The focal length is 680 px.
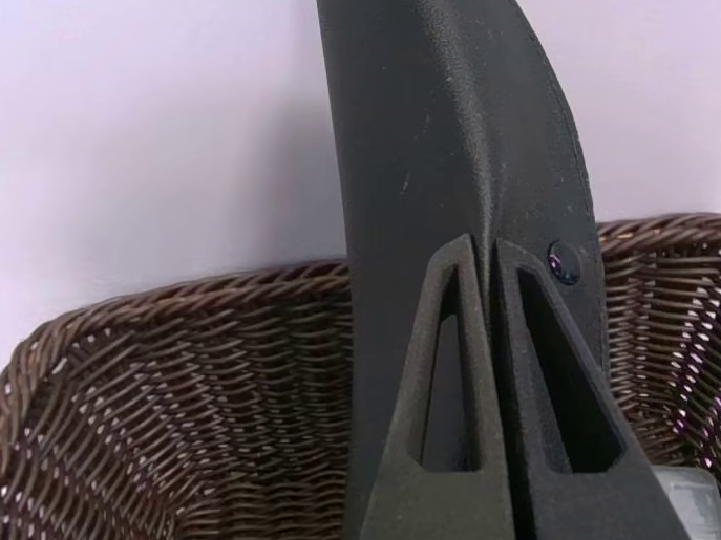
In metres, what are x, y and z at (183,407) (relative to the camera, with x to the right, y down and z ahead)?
(-0.074, 0.058, 0.293)

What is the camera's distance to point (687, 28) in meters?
0.216

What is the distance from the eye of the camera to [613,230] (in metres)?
0.262

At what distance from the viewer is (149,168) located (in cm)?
24.6

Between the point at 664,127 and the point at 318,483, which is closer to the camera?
the point at 664,127

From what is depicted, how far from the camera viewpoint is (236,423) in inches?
11.86

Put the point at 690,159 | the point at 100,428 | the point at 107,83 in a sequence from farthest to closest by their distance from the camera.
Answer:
the point at 100,428 > the point at 690,159 > the point at 107,83

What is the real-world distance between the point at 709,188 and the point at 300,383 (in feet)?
0.605

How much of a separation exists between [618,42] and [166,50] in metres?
0.147

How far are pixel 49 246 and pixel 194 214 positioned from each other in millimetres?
57

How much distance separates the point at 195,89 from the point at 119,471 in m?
0.152

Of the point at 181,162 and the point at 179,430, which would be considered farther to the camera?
the point at 179,430

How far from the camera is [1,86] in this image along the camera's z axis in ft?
0.740

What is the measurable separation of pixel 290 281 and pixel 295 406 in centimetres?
6.3

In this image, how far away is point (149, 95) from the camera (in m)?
0.228

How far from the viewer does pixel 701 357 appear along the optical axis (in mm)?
274

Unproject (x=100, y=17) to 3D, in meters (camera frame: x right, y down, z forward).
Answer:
(-0.078, -0.076, 0.213)

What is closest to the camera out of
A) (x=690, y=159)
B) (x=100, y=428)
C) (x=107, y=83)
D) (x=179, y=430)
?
(x=107, y=83)

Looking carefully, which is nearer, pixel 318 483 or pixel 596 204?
pixel 596 204

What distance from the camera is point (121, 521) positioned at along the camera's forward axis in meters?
0.267

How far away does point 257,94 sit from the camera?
0.751ft

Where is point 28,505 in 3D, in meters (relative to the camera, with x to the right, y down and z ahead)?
(-0.106, 0.076, 0.227)

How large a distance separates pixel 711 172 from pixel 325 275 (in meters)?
0.155
